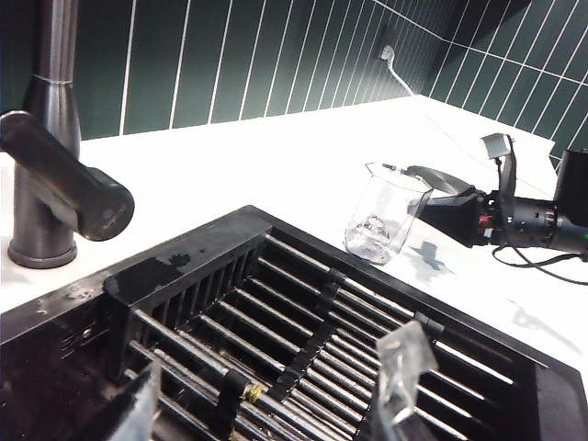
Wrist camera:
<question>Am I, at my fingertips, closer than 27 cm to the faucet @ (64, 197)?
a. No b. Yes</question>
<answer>b</answer>
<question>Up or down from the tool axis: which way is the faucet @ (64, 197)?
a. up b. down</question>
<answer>b</answer>
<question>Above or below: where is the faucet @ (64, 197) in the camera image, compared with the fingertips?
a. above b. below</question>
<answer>a</answer>
